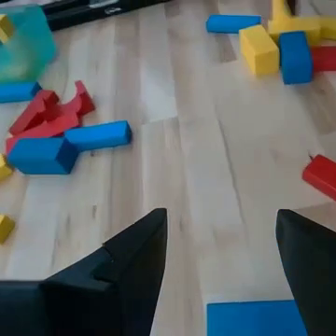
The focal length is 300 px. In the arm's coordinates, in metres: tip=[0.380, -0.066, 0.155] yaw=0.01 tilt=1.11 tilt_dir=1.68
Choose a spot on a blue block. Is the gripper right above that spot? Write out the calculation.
Blue block: pixel (255, 318)
Going straight down, the gripper lands at: (252, 325)
Gap right in the image ~ 0.002 m
Gap up in the image ~ 0.004 m
Image right, in the arm's axes = (cos(yaw), sin(yaw)) = (cos(0.01), sin(0.01)) = (1.000, 0.010)
Image up, in the arm's axes = (-sin(yaw), cos(yaw)) = (-0.010, 1.000)
Move = gap right * image right + gap up * image up = 0.002 * (1.000, 0.010) + 0.004 * (-0.010, 1.000) = (0.002, 0.004) m
Goal = tip + move = (0.380, -0.066) + (0.002, 0.004) = (0.382, -0.062) m
Length of the move = sqrt(0.002**2 + 0.004**2) = 0.004 m
Lined up (within 0.02 m)? 0.004 < 0.02, so yes
